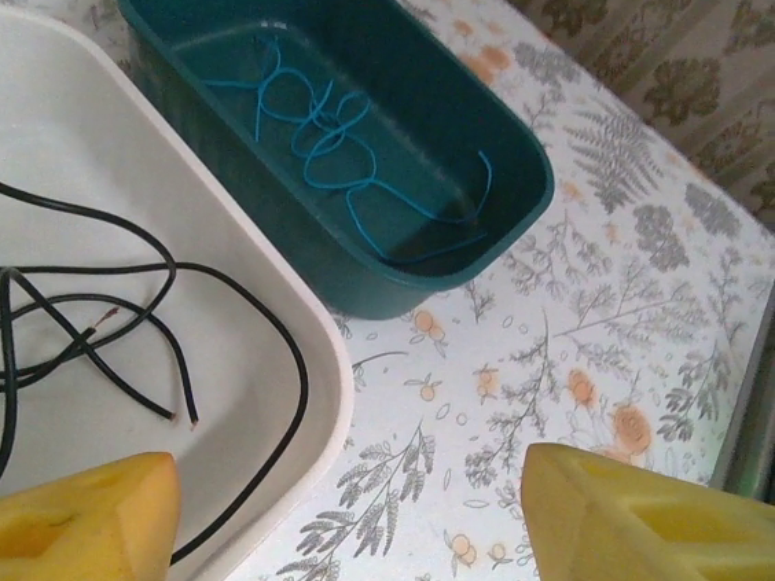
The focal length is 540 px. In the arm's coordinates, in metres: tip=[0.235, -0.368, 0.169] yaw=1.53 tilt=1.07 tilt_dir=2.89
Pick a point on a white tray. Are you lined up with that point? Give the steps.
White tray: pixel (13, 89)
Spot straight below the gripper: (252, 538)
Error right in the image ≈ -0.125 m
Error up in the image ≈ 0.190 m
Image right, in the arm's axes = (cos(yaw), sin(yaw)) = (cos(1.53), sin(1.53)) = (0.041, 0.999)
Image up, in the arm's axes = (-sin(yaw), cos(yaw)) = (-0.999, 0.041)
Move = error right * image right + error up * image up = -0.125 * (0.041, 0.999) + 0.190 * (-0.999, 0.041) = (-0.195, -0.117) m
New position = tip + move = (0.235, -0.368) + (-0.195, -0.117) = (0.040, -0.485) m
Distance to move = sqrt((-0.195)^2 + (-0.117)^2) = 0.227 m
Lined up (within 0.02 m)? 0.227 >= 0.02, so no
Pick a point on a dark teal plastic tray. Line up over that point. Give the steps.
Dark teal plastic tray: pixel (195, 7)
Spot straight below the gripper: (252, 538)
Error right in the image ≈ -0.055 m
Error up in the image ≈ 0.295 m
Image right, in the arm's axes = (cos(yaw), sin(yaw)) = (cos(1.53), sin(1.53)) = (0.041, 0.999)
Image up, in the arm's axes = (-sin(yaw), cos(yaw)) = (-0.999, 0.041)
Move = error right * image right + error up * image up = -0.055 * (0.041, 0.999) + 0.295 * (-0.999, 0.041) = (-0.297, -0.043) m
New position = tip + move = (0.235, -0.368) + (-0.297, -0.043) = (-0.062, -0.411) m
Distance to move = sqrt((-0.297)^2 + (-0.043)^2) = 0.300 m
Lined up before the move (within 0.02 m)? 0.300 >= 0.02, so no
